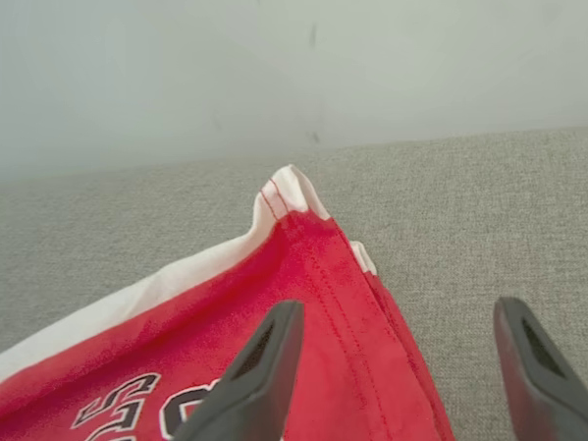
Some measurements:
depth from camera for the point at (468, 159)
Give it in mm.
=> It's about 245 mm away.
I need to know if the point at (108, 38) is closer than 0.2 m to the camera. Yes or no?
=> No
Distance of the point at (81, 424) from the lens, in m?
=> The point at (81, 424) sits about 0.167 m away.
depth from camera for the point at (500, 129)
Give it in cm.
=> Approximately 40.6 cm.
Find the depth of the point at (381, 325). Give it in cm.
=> Depth: 16.5 cm.
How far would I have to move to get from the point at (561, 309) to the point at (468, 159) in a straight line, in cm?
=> Looks like 11.2 cm.
